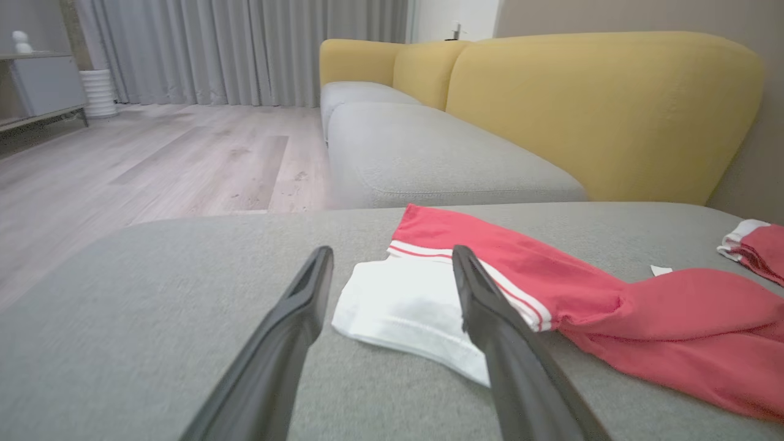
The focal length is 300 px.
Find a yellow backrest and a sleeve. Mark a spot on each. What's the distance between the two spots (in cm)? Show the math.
Yellow backrest: pixel (600, 116), depth ≈ 71.9 cm
Sleeve: pixel (404, 306), depth ≈ 21.6 cm
Gap in the image plane ≈ 60.6 cm
Depth gap = 71.9 - 21.6 = 50.3 cm
Straight-line distance = √(gap in the image plane² + depth gap²) = √(60.6² + 50.3²) = 78.8 cm
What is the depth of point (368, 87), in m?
2.041
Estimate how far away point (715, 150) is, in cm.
64.2
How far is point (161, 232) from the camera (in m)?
0.343
